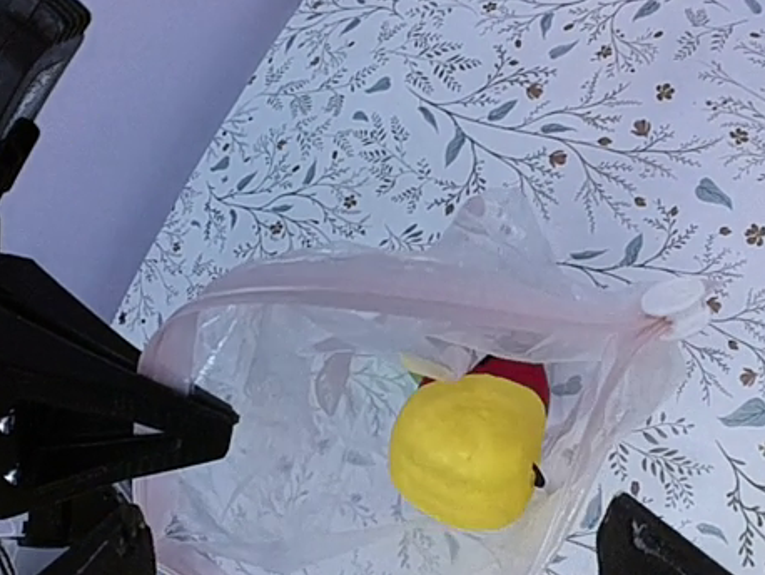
How far does the camera sit from the bag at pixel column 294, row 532 (centimetres)? Say it as you would aloud.
Forty-five centimetres.
Test item: indicate whether the bag is located left or right of the gripper.
Left.
